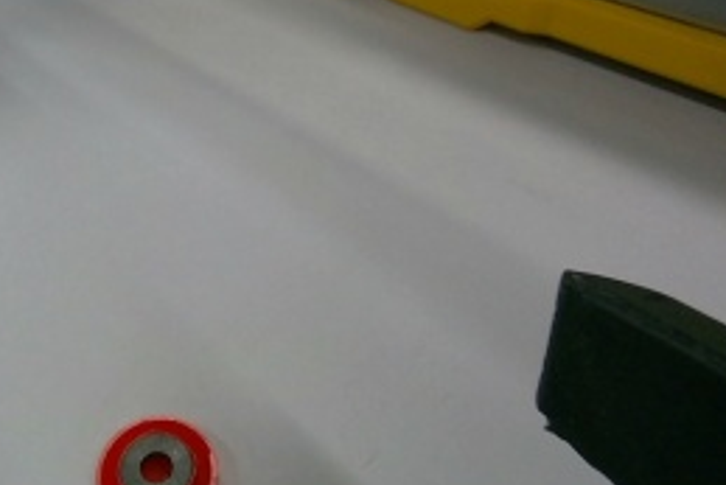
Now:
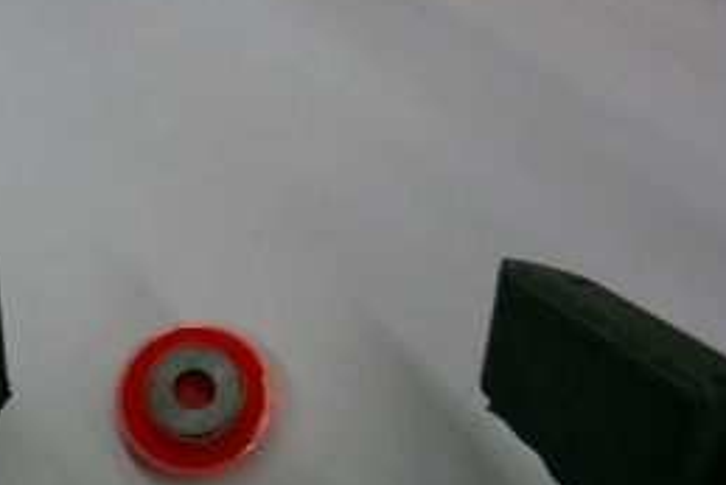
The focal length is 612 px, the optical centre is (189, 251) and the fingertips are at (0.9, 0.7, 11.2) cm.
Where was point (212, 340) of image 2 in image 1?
[170, 428]
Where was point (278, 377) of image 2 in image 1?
[222, 456]
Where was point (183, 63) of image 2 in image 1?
[145, 208]
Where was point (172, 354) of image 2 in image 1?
[139, 441]
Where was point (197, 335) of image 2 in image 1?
[158, 425]
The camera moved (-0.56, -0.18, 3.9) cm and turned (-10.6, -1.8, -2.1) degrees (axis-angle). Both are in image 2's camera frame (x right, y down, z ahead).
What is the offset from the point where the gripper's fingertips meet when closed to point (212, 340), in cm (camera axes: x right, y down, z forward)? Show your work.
Same point in image 1: (170, 428)
Lens distortion: small
With the camera's turn undone = (170, 428) rotated by (10.6, 1.8, 2.1) degrees = (185, 310)
Disparity in y = 310 − 340 = -30 px
Pixels from centre = 310 − 251 = 59 px
Depth = (focal length × move down − pixels from centre × move ahead) / disparity = (612 × (-0.18) − 59 × 3.9) / (-30) = (-110.16 − 230.1) / (-30) = -340.26 / (-30) = 11.3 cm
Right of the camera = (x − centre x) × depth / focal length = (212 − 189) × 11.3 / 612 = 0.4 cm
Down from the camera = (y − centre y) × depth / focal length = (340 − 251) × 11.3 / 612 = 1.6 cm
From the fingertips = (right, down, depth) − fingertips = (0.4, 1.6, 11.3) − (0.9, 0.7, 11.2) = (-0.5, 0.9, 0.1) cm
Would the fingertips close on that exact spot? yes
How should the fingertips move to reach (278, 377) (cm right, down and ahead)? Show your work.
Same point in image 1: (222, 456)
Lens distortion: small
With the camera's turn undone = (222, 456) rotated by (10.6, 1.8, 2.1) degrees = (234, 338)
Disparity in x = 234 − 278 = -44 px
Pixels from centre = 234 − 189 = 45 px
Depth = (focal length × move right − pixels from centre × move ahead) / disparity = (612 × (-0.56) − 45 × 3.9) / (-44) = (-342.72 − 175.5) / (-44) = -518.22 / (-44) = 11.8 cm
Right of the camera = (x − centre x) × depth / focal length = (278 − 189) × 11.8 / 612 = 1.7 cm
Down from the camera = (y − centre y) × depth / focal length = (377 − 251) × 11.8 / 612 = 2.4 cm
From the fingertips = (right, down, depth) − fingertips = (1.7, 2.4, 11.8) − (0.9, 0.7, 11.2) = (0.8, 1.7, 0.6) cm
Would the fingertips close on that exact spot? no
